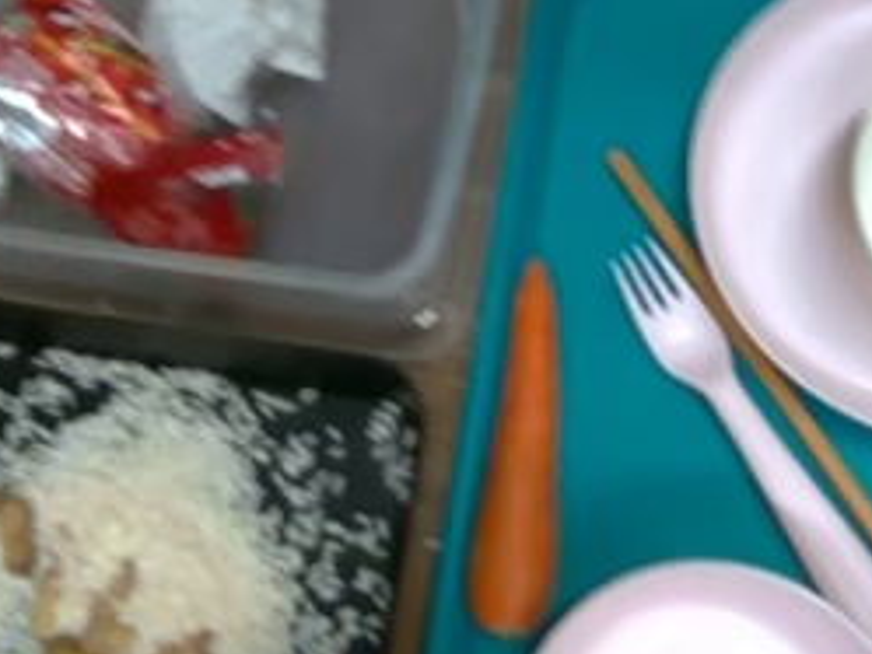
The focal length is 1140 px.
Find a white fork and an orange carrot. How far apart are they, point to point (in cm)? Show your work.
White fork: at (670, 316), depth ~ 41.0 cm
Orange carrot: at (516, 533), depth ~ 38.0 cm
Difference in the image plane ~ 9.2 cm
Depth difference = 41.0 - 38.0 = 3.0 cm
Straight-line distance = sqrt(difference in the image plane**2 + depth difference**2) = sqrt(9.2**2 + 3.0**2) = 9.7 cm
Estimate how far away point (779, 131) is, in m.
0.425
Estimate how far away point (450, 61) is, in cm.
46.0
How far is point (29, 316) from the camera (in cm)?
45.3
